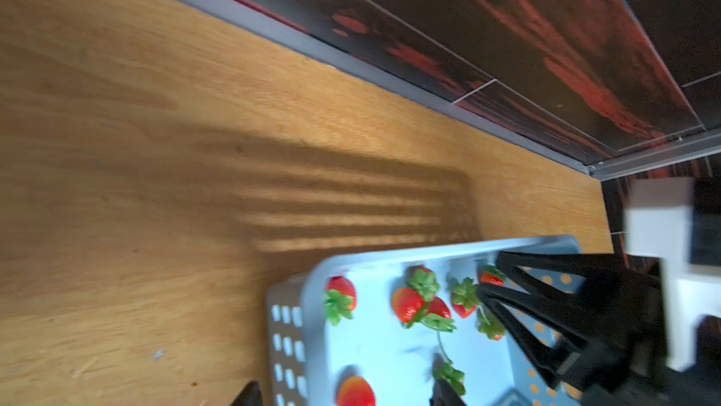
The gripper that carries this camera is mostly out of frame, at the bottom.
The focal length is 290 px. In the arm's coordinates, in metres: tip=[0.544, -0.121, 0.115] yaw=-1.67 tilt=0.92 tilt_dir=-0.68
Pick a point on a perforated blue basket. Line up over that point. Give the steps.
Perforated blue basket: at (288, 370)
Spot straight below the gripper: (337, 391)
Error right in the image ~ 0.018 m (measured in the arm's xy plane; from this camera angle, the point appears left of the landing spot)
Error up in the image ~ -0.006 m (measured in the arm's xy plane; from this camera angle, the point appears above the landing spot)
Image right, in the arm's axes = (cos(yaw), sin(yaw)) = (cos(-1.67), sin(-1.67)) = (-0.099, -0.995)
Image up, in the arm's axes = (-sin(yaw), cos(yaw)) = (0.995, -0.099)
Move = error right * image right + error up * image up = 0.018 * (-0.099, -0.995) + (-0.006) * (0.995, -0.099) = (-0.008, -0.017) m
Target = tip + move = (0.544, -0.121) + (-0.008, -0.017) = (0.536, -0.138) m
Distance to move = sqrt((-0.008)**2 + (-0.017)**2) = 0.019 m
Lined up before the move (within 0.02 m)? 0.019 < 0.02, so yes
